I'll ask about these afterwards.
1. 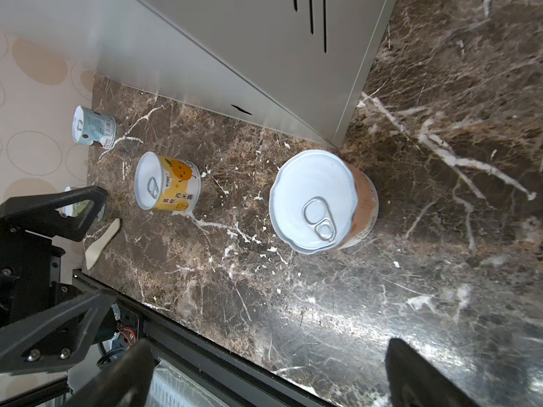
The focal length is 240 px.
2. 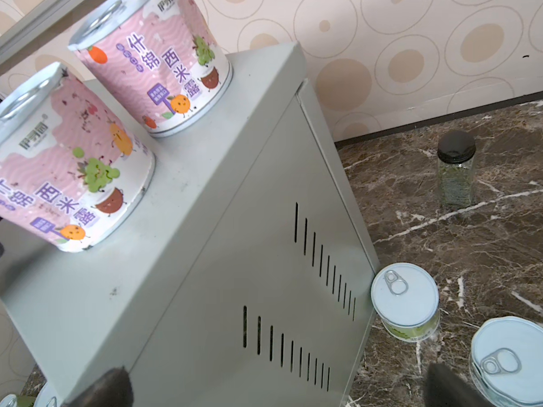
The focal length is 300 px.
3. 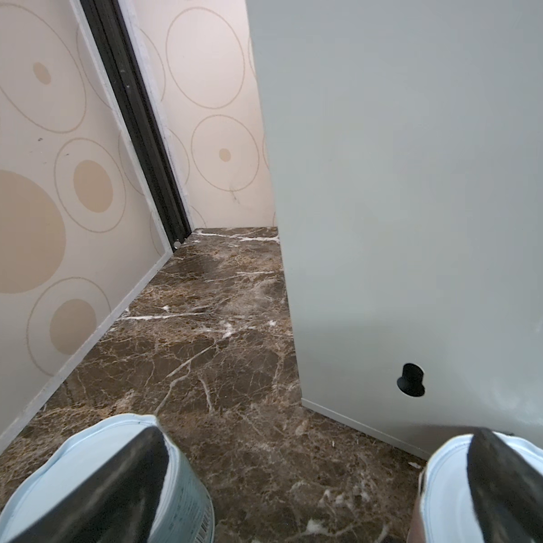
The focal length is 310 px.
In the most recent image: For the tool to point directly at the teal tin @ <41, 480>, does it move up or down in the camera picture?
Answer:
down
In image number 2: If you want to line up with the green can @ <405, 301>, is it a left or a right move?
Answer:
right
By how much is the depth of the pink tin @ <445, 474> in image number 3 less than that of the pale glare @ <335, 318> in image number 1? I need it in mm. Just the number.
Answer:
102
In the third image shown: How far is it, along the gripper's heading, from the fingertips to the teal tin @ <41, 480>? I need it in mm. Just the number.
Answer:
25
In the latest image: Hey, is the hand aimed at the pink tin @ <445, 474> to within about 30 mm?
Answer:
no
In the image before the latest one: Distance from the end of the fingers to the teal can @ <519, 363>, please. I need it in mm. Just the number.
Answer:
308
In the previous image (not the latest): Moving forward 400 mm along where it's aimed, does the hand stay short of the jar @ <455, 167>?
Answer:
no
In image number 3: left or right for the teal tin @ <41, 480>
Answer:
left
